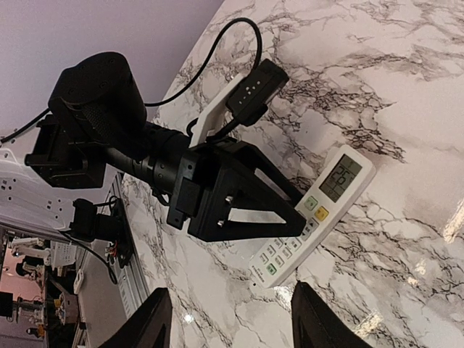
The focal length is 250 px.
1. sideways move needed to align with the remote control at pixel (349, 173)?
100 mm to the right.
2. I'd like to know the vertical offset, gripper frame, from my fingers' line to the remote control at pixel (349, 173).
1 mm up.
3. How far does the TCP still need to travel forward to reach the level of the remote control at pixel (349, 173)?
110 mm.
